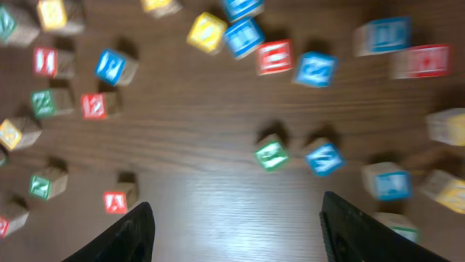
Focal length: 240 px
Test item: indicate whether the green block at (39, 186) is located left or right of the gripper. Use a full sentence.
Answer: Relative to the end effector, the green block at (39, 186) falls on the left.
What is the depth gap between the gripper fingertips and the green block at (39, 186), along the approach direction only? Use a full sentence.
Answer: The green block at (39, 186) lies ahead of the gripper tips, along the gripper axis, by 18.3 cm.
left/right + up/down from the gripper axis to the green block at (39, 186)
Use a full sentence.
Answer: The in-plane displacement from the gripper axis to the green block at (39, 186) amounts to 26.0 cm to the left and 13.1 cm down.
